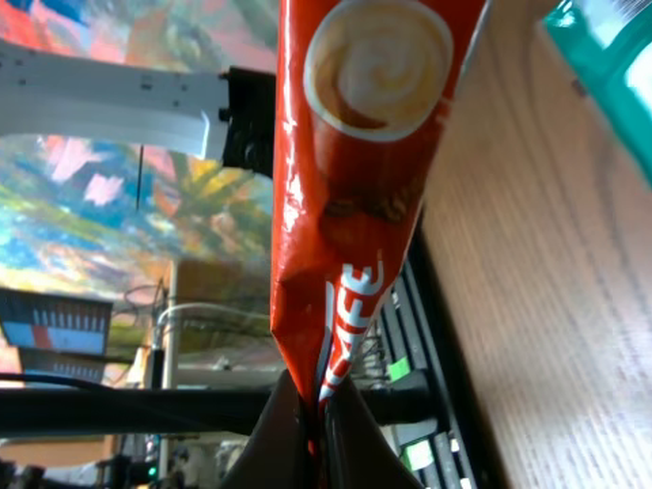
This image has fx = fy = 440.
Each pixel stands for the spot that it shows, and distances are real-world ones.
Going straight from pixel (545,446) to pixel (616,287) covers 10.1 centimeters.
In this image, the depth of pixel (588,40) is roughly 26.1 centimeters.
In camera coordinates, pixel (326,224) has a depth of 6.2 centimeters.
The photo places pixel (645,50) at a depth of 22.9 centimeters.
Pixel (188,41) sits 95.9 centimeters from the camera.
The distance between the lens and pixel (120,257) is 158.7 centimeters.
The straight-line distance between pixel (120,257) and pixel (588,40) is 161.7 centimeters.
